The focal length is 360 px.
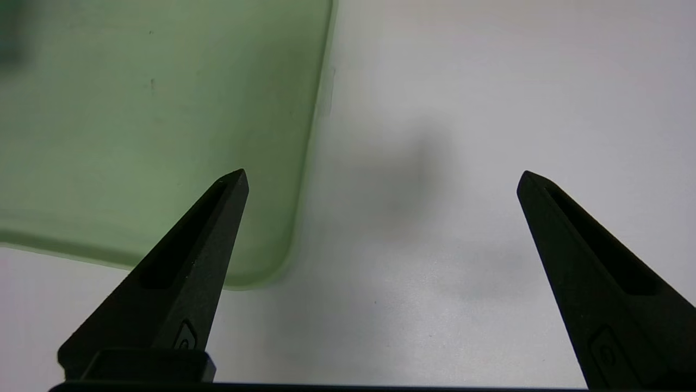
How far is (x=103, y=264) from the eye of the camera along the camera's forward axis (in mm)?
219

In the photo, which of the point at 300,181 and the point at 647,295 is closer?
the point at 647,295

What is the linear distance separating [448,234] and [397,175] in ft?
0.156

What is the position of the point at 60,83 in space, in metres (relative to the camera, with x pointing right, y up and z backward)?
(-0.188, 0.076, -0.227)

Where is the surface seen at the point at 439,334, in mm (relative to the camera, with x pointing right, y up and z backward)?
(53, -80, -211)

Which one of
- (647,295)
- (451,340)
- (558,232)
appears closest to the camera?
(647,295)

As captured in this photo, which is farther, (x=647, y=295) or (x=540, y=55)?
(x=540, y=55)

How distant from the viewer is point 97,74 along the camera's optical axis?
0.744 ft

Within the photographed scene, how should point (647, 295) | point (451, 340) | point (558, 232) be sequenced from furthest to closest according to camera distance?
point (451, 340), point (558, 232), point (647, 295)

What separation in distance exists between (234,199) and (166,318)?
0.050 meters

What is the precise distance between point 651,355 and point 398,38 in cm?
20.9

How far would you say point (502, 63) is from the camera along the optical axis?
0.731 ft

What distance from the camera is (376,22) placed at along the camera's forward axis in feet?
0.745

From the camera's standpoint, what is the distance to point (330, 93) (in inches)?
8.82

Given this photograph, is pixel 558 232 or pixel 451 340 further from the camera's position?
pixel 451 340

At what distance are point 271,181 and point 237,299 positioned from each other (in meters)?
0.076

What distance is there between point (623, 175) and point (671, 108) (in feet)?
0.170

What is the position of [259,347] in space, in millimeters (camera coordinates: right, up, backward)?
(-55, -89, -214)

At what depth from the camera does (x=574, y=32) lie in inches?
8.78

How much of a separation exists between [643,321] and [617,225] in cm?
17.7

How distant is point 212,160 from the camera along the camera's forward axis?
22.1 centimetres

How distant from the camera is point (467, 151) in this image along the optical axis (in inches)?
8.62

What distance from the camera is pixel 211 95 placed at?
0.224 m
